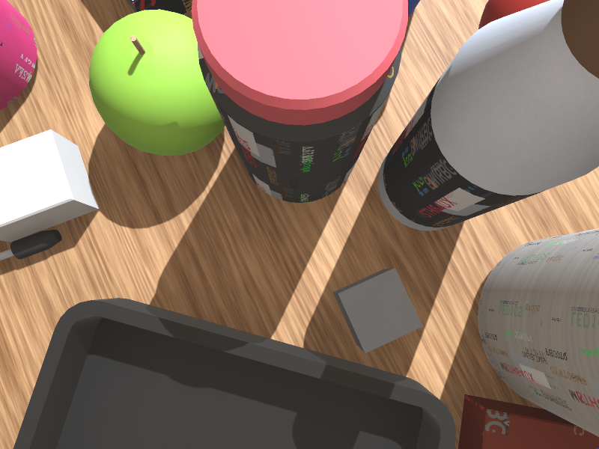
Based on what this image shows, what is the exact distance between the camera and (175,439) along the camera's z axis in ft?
0.71

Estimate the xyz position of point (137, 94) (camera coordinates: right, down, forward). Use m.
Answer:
(-0.070, -0.056, 0.181)

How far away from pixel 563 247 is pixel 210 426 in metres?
0.19

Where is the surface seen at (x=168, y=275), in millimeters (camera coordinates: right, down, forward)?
(-72, 28, 230)

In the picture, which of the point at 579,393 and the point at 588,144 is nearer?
the point at 588,144

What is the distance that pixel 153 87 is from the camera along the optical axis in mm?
180

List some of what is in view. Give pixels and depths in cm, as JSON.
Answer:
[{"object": "cube", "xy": [377, 309], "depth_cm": 19.8}]

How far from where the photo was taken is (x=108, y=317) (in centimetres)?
19.7

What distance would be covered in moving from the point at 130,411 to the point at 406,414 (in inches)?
5.62

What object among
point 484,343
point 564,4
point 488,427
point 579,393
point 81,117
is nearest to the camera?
point 564,4

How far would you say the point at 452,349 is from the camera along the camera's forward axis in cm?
22.5

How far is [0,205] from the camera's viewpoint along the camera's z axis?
206 millimetres

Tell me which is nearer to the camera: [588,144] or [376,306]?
[588,144]

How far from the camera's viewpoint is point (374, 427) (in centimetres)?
21.6

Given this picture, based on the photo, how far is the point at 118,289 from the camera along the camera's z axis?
229 mm

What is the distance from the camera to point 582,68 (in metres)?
0.09

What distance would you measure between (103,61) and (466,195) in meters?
0.16

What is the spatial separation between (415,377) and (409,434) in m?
0.03
